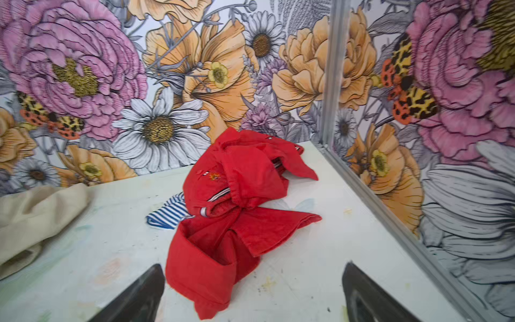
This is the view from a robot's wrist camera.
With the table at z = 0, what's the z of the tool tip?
The tips are 23.9cm up.
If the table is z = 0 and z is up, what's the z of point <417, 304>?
Its height is 0.0cm.
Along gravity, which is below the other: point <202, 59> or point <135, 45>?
Point <202, 59> is lower.
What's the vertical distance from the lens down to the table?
It's 33.4cm up.
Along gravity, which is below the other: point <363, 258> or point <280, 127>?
It's point <363, 258>.
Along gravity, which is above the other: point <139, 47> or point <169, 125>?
It's point <139, 47>.
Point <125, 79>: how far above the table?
It's 27.4cm up.
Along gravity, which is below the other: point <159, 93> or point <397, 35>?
Point <159, 93> is lower.
